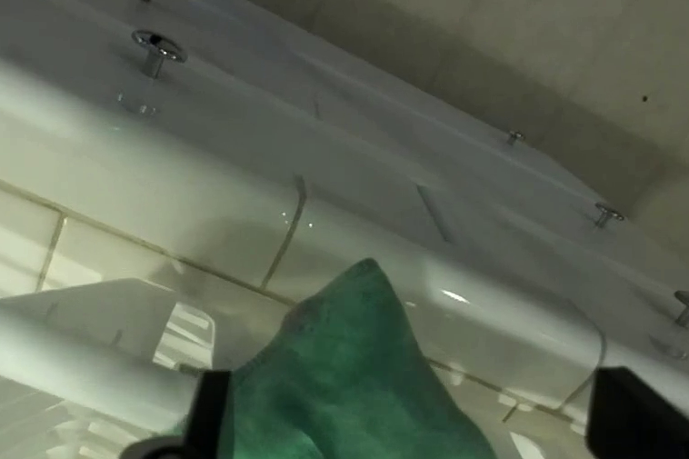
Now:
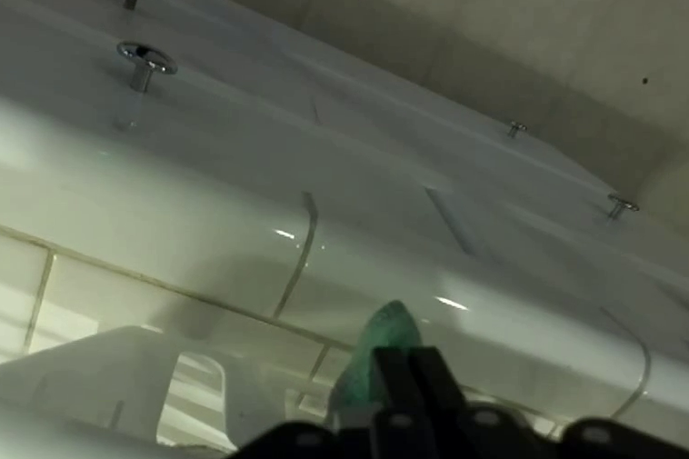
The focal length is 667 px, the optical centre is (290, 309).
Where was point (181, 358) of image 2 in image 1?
[176, 308]
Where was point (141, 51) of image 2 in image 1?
[154, 39]
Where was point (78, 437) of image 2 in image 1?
[82, 355]
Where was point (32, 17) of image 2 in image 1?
[53, 3]
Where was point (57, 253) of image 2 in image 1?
[68, 216]
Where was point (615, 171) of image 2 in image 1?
[612, 185]
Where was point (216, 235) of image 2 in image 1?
[213, 207]
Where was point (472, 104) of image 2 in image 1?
[475, 113]
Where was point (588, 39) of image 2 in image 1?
[591, 55]
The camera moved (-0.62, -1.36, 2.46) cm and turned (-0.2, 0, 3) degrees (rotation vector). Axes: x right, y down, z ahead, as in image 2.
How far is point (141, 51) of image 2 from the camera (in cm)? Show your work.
Same point in image 1: (154, 39)
Lens distortion: small
With the camera's turn undone = (154, 39) rotated by (0.2, 0, -3) degrees = (140, 44)
Parallax in y = 44 - 51 = -7 px, too small to triangulate
Depth by eye ≈ 33.6 cm
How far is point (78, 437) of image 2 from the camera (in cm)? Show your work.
Same point in image 1: (82, 355)
Lens distortion: small
With the camera's turn undone = (82, 355) rotated by (0.2, 0, -3) degrees = (85, 363)
Parallax in y = 363 - 437 = -74 px
Pixels from centre = 363 - 309 = 54 px
Depth = (focal length * move down - pixels from centre * move ahead) / parallax = (667 * (-1.36) - 54 * 2.46) / (-74) = (-907.12 - 132.84) / (-74) = -1039.96 / (-74) = 14.1 cm
